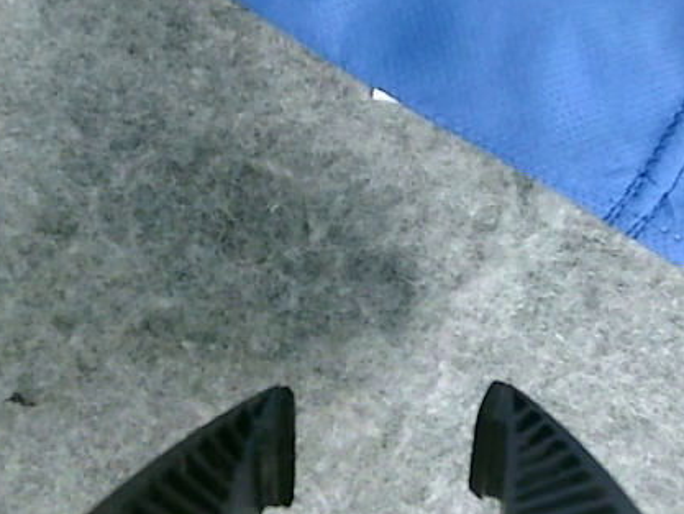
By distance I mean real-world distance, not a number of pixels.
How far is point [489, 25] away from point [540, 312]?

0.062 metres

Any idea how far point [255, 30] is from point [86, 480]?

0.101 metres

Guess how far point [269, 409] is from the lens.

0.119 metres

